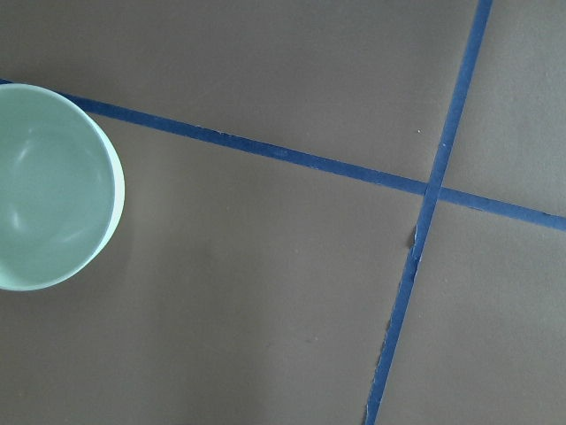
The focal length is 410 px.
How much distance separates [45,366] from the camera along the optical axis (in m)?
0.330

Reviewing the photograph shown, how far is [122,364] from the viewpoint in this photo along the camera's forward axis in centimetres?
32.8

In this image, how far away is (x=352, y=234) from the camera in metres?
0.316

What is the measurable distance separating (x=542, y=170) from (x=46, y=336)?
0.409 m

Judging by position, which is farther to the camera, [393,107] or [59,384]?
[59,384]

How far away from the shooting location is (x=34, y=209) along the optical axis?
0.307 m

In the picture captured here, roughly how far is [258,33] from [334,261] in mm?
183

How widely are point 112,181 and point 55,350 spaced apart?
0.534 ft

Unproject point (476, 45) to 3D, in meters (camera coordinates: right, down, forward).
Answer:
(0.143, -0.123, 0.305)

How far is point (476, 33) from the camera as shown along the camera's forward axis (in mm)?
304

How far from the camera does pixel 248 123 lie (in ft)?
1.028

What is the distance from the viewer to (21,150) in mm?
303

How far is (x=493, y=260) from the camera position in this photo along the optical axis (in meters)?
0.314

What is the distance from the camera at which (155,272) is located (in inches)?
12.72

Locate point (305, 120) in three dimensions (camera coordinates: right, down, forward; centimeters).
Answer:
(1.6, -6.9, 31.2)

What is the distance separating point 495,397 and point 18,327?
38.5cm

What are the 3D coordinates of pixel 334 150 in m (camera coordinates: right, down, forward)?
(0.039, -0.047, 0.313)

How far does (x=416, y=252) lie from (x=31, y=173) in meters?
0.298

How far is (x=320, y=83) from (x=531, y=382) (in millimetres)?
285
